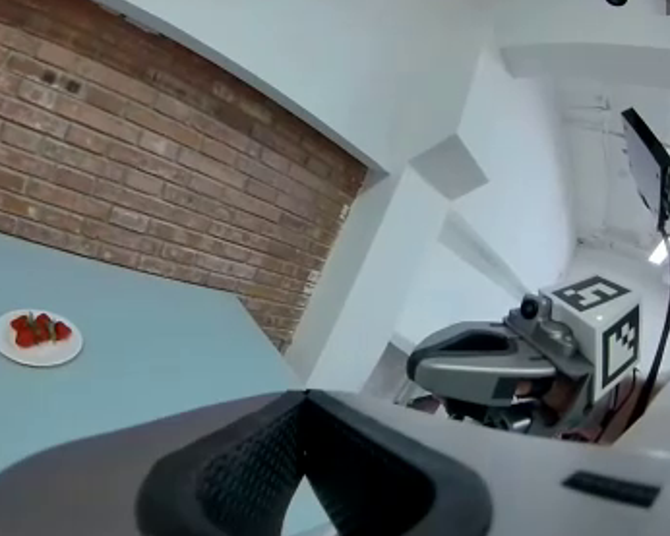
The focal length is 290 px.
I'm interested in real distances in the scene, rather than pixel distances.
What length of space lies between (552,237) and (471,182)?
10.090ft

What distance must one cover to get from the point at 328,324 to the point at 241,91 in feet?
2.971

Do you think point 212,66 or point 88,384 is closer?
point 88,384

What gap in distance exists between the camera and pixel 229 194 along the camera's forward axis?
885 mm

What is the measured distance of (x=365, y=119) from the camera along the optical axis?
0.944 m

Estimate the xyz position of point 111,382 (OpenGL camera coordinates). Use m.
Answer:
(-0.351, -0.189, -0.374)

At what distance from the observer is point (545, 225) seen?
2983mm

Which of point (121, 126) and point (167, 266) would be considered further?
point (167, 266)

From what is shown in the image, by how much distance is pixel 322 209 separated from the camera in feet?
3.753

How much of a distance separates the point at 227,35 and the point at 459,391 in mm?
858

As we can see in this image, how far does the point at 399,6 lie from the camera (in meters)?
0.857

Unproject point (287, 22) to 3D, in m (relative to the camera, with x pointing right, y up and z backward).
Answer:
(-0.119, 0.691, -0.658)

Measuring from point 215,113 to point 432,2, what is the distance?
40.68 inches

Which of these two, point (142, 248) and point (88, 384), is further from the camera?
point (142, 248)

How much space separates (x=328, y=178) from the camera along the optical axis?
3.626 feet

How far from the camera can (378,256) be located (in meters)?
1.155

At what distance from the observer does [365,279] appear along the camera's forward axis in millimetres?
1152

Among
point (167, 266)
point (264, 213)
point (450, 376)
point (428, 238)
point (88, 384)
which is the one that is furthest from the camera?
point (428, 238)

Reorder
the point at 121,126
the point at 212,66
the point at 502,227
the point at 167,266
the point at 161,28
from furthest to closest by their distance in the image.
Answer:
the point at 502,227 → the point at 167,266 → the point at 212,66 → the point at 121,126 → the point at 161,28

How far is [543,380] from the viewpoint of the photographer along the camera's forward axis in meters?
0.194

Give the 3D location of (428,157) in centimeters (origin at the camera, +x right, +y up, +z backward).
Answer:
(36.6, 42.0, -106.2)

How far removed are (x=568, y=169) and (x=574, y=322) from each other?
4.120 metres

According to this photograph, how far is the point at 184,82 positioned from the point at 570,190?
4533 millimetres
